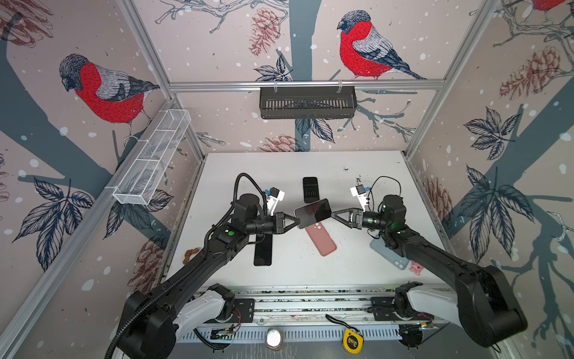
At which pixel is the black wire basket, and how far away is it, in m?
(276, 101), 0.958 m
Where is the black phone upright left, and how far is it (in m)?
(265, 260), 0.857 m
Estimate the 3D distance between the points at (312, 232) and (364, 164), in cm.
50.9
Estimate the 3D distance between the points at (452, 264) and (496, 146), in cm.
46.8
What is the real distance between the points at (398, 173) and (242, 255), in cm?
88.0
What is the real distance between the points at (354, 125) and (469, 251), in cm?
73.0
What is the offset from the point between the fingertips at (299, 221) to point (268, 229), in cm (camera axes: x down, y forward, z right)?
0.8, -7.2, -9.6
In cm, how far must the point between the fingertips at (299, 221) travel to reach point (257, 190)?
17.5
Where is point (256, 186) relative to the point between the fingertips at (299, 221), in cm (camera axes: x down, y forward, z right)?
-12.1, -2.5, -14.0
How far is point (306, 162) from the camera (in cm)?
120.3
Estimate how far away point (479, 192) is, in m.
0.776
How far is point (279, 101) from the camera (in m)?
0.959
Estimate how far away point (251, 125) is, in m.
1.132
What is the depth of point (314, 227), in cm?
95.0
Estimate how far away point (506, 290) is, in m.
0.427
